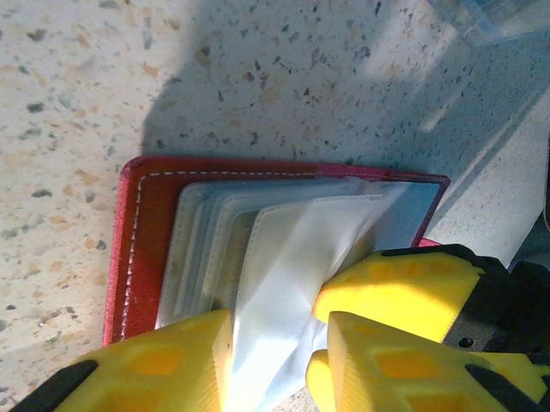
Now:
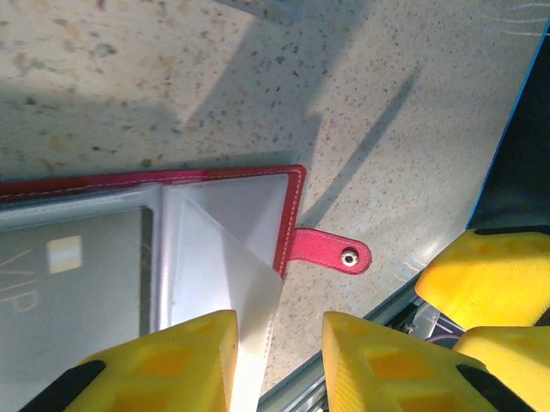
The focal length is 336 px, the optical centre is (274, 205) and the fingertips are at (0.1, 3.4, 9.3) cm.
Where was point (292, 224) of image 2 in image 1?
[423, 232]
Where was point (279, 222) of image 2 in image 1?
[418, 229]
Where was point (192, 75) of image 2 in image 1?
[404, 85]
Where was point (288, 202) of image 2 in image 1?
[429, 210]
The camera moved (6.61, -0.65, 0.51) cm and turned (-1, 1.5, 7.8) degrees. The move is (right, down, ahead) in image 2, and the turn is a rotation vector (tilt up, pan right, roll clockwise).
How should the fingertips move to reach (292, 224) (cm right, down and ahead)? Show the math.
Same point in image 1: (423, 232)
Lens distortion: small
Without the rotation = (423, 232) rotated by (1, -1.5, -7.8) degrees = (414, 206)
Parallax in x = 414 - 292 = 122 px
Pixels from centre = 414 - 274 = 140 px
Depth = (focal length * move right - pixels from centre * move ahead) / parallax = (336 * 6.61 - 140 * 0.51) / 122 = (2220.96 - 71.4) / 122 = 2149.56 / 122 = 17.6 cm
Right of the camera = (x - centre x) * depth / focal length = (292 - 274) * 17.6 / 336 = 0.9 cm
Down from the camera = (y - centre y) * depth / focal length = (224 - 205) * 17.6 / 336 = 1.0 cm
From the fingertips = (right, down, depth) - fingertips = (0.9, 1.0, 17.6) - (0.1, 3.4, 9.3) = (0.8, -2.4, 8.3) cm
Would closing now pinch that exact spot? no
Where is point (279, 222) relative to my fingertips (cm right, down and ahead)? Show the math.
Same point in image 1: (418, 229)
Lens distortion: small
Without the rotation = (418, 229) rotated by (1, -1.5, -7.8) degrees = (409, 204)
Parallax in x = 409 - 279 = 130 px
Pixels from centre = 409 - 274 = 135 px
Depth = (focal length * move right - pixels from centre * move ahead) / parallax = (336 * 6.61 - 135 * 0.51) / 130 = (2220.96 - 68.85) / 130 = 2152.11 / 130 = 16.6 cm
Right of the camera = (x - centre x) * depth / focal length = (279 - 274) * 16.6 / 336 = 0.2 cm
Down from the camera = (y - centre y) * depth / focal length = (222 - 205) * 16.6 / 336 = 0.8 cm
From the fingertips = (right, down, depth) - fingertips = (0.2, 0.8, 16.6) - (0.1, 3.4, 9.3) = (0.1, -2.6, 7.3) cm
Would closing now pinch that exact spot? no
